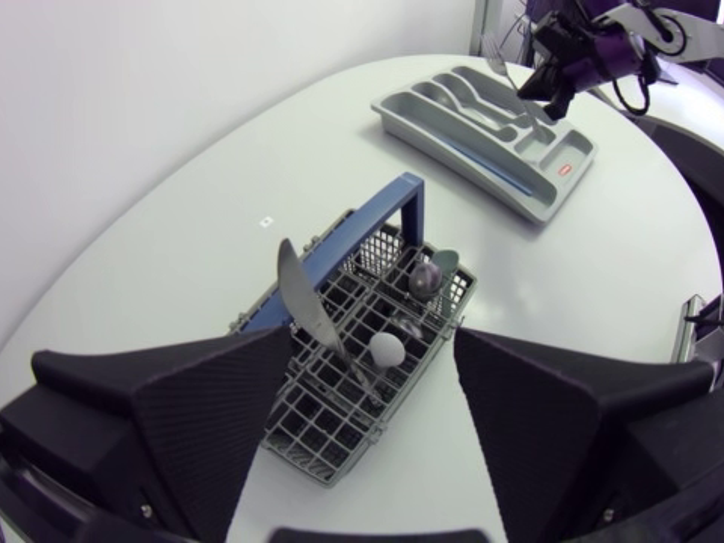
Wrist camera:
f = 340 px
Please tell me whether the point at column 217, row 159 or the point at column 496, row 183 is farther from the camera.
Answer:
That would be the point at column 217, row 159.
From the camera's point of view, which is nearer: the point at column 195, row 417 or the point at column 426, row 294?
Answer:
Pretty sure it's the point at column 195, row 417.
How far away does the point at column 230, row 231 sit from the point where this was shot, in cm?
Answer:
About 49.2 centimeters from the camera.
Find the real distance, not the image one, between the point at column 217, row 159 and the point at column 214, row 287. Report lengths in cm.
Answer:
28.6 centimeters or so.
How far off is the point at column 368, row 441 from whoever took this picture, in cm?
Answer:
Depth: 22.7 centimeters.
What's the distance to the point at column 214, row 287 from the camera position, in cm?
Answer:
It's roughly 44.2 centimeters from the lens.
